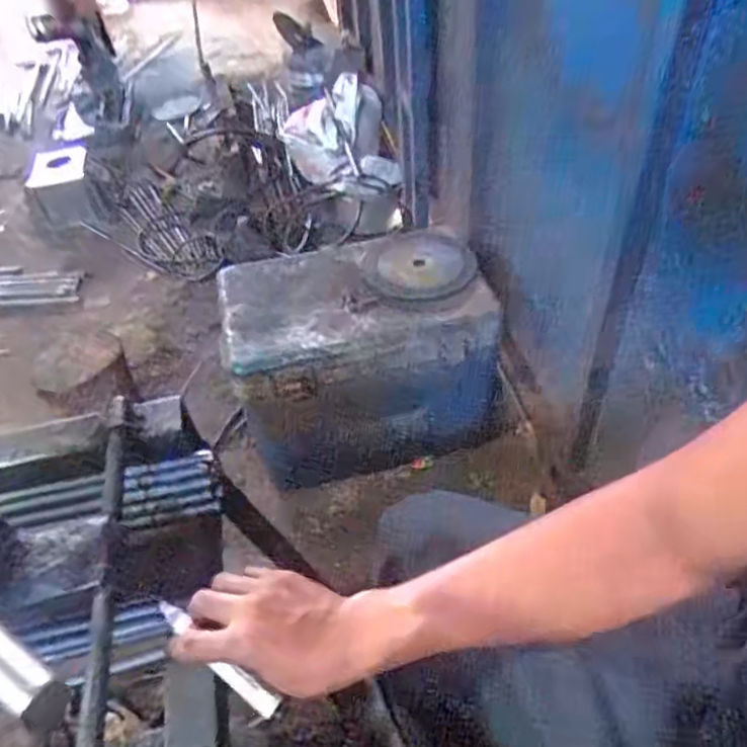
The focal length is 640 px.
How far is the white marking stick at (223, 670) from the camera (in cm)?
46.3
